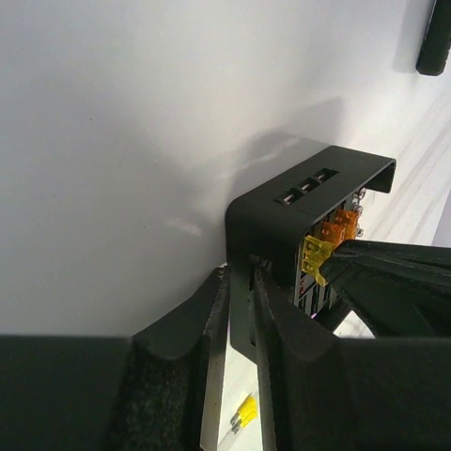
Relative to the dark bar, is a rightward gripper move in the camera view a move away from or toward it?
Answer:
toward
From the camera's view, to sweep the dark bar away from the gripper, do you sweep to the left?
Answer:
no
